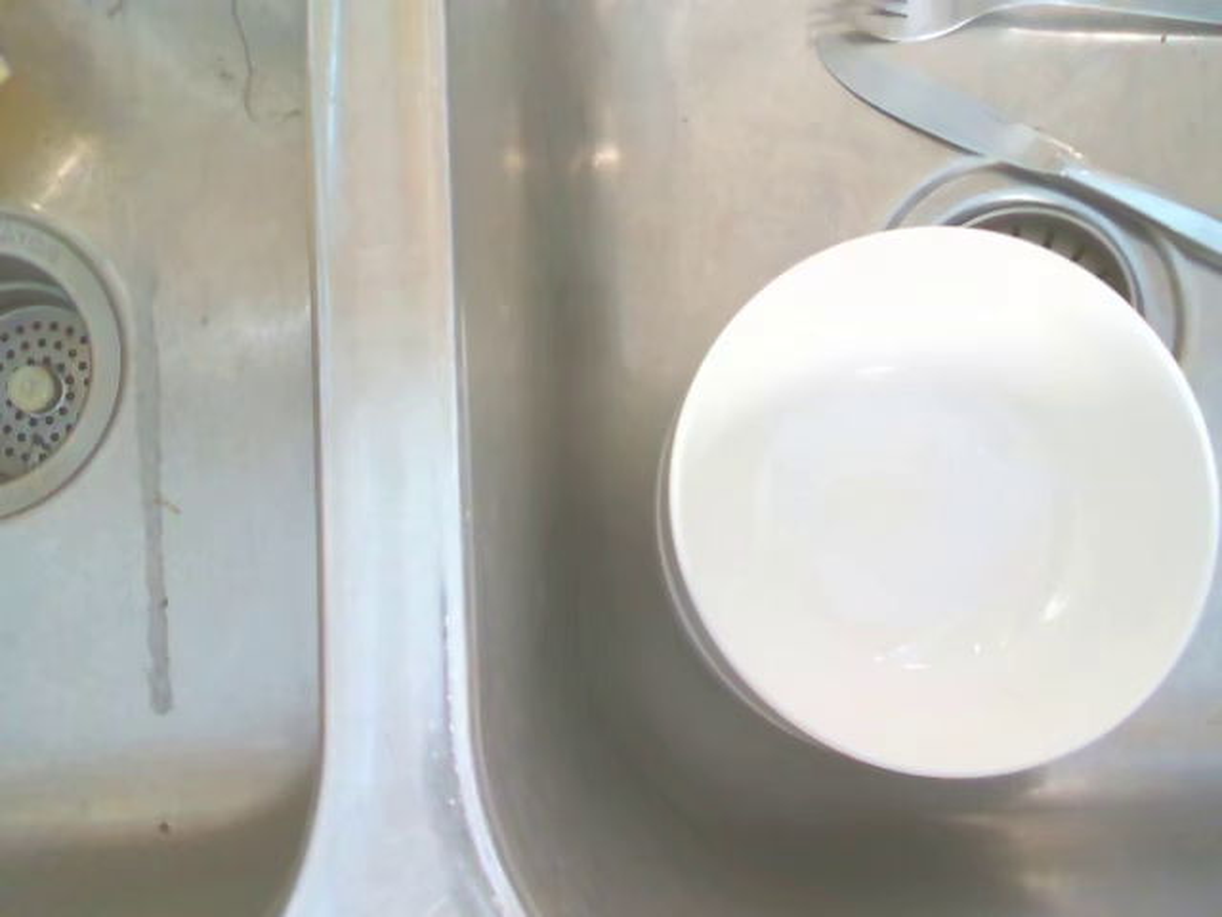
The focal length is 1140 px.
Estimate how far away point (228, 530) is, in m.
0.43
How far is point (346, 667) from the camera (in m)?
0.23
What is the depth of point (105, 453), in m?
0.44
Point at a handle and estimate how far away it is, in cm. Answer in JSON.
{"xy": [1180, 220], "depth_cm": 43.8}
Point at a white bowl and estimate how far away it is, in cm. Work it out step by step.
Pixel: (944, 482)
Endpoints: (859, 758), (1030, 245)
Size in the image = √((1030 - 859)² + (758 - 245)²) = 541 px
Actual size ≈ 15.6 cm
Distance = focal length · actual size / size in the image = 1140 · 15.6 / 541 = 32.9 cm
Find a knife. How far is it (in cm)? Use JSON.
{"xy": [944, 113], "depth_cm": 44.1}
